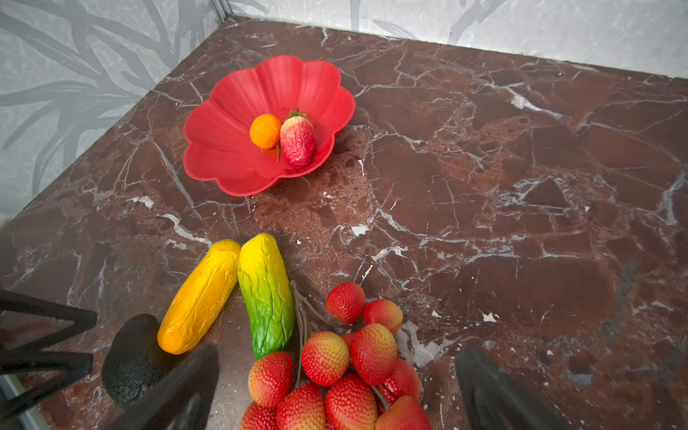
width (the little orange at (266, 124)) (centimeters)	4
